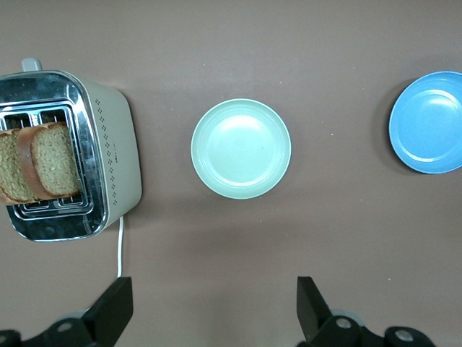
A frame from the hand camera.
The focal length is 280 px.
> How far in the gripper's pointing direction does the toaster at x=37, y=97 lie beyond the fingertips?
Still 23.5 centimetres.
> Tell me how much farther the gripper must advance to line up with the mint-green plate at x=241, y=139.
I'd say 41.6 centimetres.
> What's the approach-axis offset to the bread slice at x=47, y=162 from the fingertips?
21.5 centimetres.
> Determine the left-right offset of the bread slice at x=47, y=162 from the fingertips.
I'd say 24.0 centimetres to the left.
> Lateral offset direction of the toaster at x=37, y=97 relative to the TCP: left or right?
I'd say left.
